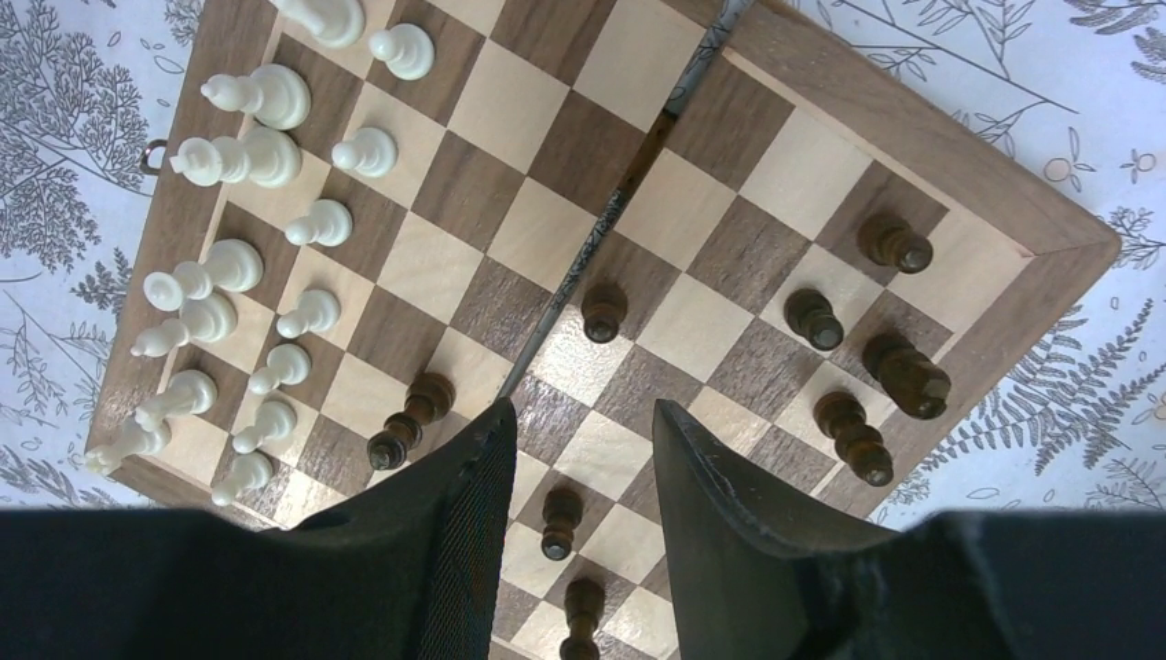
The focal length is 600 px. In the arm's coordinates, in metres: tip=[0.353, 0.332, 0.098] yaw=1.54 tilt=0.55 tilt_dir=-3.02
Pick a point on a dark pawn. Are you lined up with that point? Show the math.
Dark pawn: at (431, 391)
Spot straight below the gripper: (598, 355)
Error right in the picture: about -0.062 m
Error up in the picture: about -0.023 m
Picture right, in the arm's axes = (cos(yaw), sin(yaw)) = (cos(1.54), sin(1.54)) = (0.031, 1.000)
Picture up, in the arm's axes = (-sin(yaw), cos(yaw)) = (-1.000, 0.031)
Move = error right * picture right + error up * picture up = -0.062 * (0.031, 1.000) + (-0.023) * (-1.000, 0.031) = (0.021, -0.063) m
New position = tip + move = (0.353, 0.332) + (0.021, -0.063) = (0.374, 0.269) m
Distance to move = sqrt(0.021^2 + (-0.063)^2) = 0.066 m
Lined up (within 0.02 m)? 0.066 >= 0.02, so no
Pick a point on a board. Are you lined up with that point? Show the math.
Board: at (807, 145)
Spot straight below the gripper: (598, 355)
Error right in the picture: about 0.063 m
Error up in the picture: about 0.062 m
Picture right, in the arm's axes = (cos(yaw), sin(yaw)) = (cos(1.54), sin(1.54)) = (0.031, 1.000)
Picture up, in the arm's axes = (-sin(yaw), cos(yaw)) = (-1.000, 0.031)
Move = error right * picture right + error up * picture up = 0.063 * (0.031, 1.000) + 0.062 * (-1.000, 0.031) = (-0.060, 0.065) m
New position = tip + move = (0.353, 0.332) + (-0.060, 0.065) = (0.293, 0.397) m
Distance to move = sqrt((-0.060)^2 + 0.065^2) = 0.088 m
Lined up (within 0.02 m)? 0.088 >= 0.02, so no
